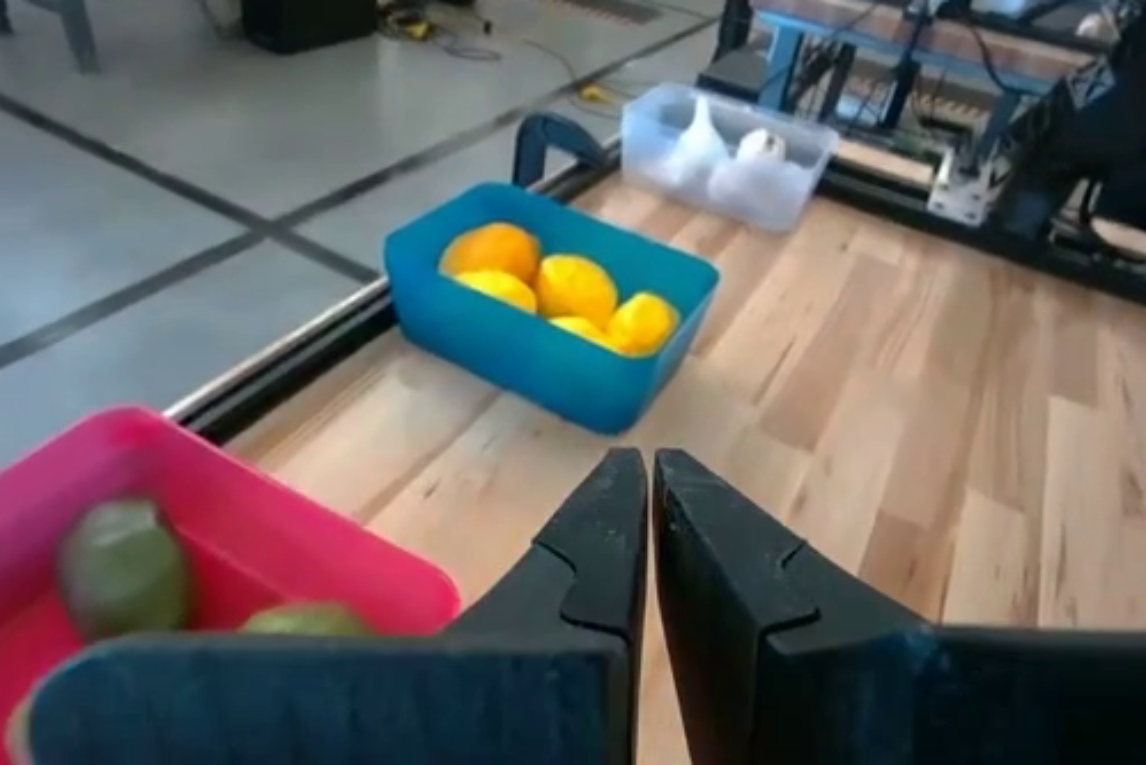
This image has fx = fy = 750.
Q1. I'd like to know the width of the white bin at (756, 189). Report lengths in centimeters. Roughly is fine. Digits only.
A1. 18

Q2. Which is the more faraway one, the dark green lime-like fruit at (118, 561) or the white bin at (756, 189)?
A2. white bin

